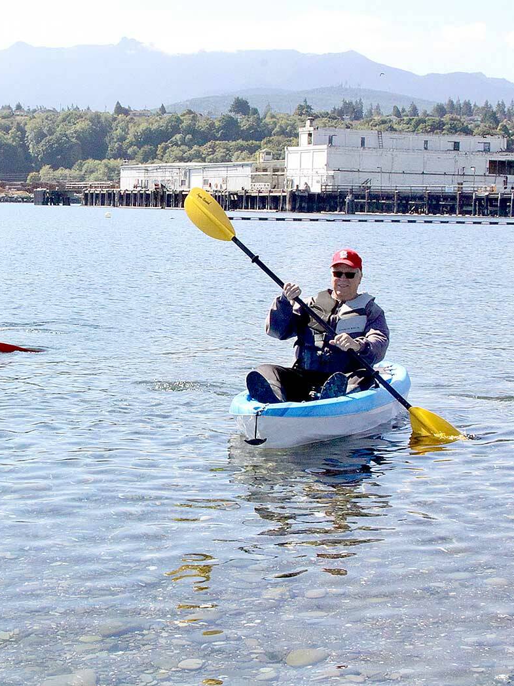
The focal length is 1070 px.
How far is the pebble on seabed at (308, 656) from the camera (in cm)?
671.1
